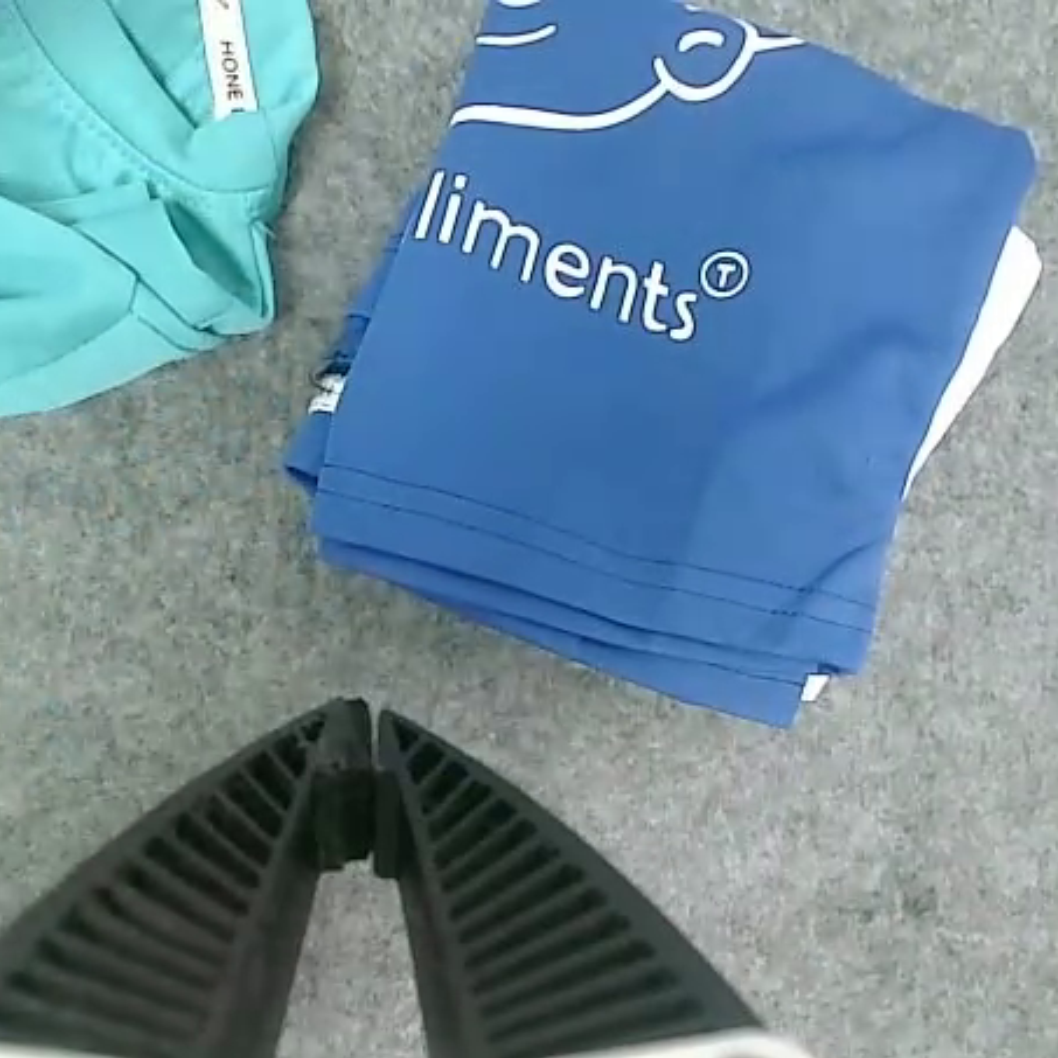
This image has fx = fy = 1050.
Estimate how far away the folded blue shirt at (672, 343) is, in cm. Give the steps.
Actual size: about 14.4 cm
Endpoints: (405, 222), (926, 459)
Size in pixels = sqrt((926 - 405)^2 + (459 - 222)^2) = 572 px
Distance = focal length * actual size / size in pixels = 1050 * 14.4 / 572 = 26.4 cm
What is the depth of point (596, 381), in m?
0.261
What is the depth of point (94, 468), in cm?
26.7
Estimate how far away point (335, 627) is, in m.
0.284
